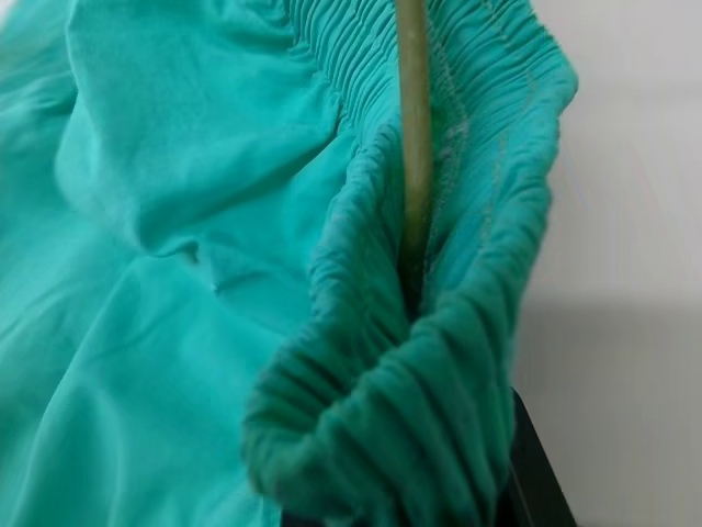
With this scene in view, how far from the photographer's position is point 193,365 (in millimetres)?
123

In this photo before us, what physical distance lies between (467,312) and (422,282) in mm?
14

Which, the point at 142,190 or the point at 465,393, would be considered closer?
the point at 465,393

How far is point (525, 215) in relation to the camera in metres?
0.073

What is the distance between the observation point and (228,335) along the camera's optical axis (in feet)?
0.397

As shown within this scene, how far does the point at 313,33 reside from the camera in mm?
135

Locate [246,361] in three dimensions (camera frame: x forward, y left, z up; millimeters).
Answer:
(117, 27, -27)

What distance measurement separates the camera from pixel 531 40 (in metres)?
0.094

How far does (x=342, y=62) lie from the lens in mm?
126

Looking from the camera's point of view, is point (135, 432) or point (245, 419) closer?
point (245, 419)

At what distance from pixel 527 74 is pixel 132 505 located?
141mm

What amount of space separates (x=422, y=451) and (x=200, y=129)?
0.373 feet

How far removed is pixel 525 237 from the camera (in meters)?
0.072

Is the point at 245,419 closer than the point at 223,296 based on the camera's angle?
Yes

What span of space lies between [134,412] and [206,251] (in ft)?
0.160

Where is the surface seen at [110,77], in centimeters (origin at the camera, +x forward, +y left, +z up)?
(13.7, 7.5, 5.9)

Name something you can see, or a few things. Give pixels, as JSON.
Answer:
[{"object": "wire hanger", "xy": [412, 142]}]

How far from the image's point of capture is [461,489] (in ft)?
0.204
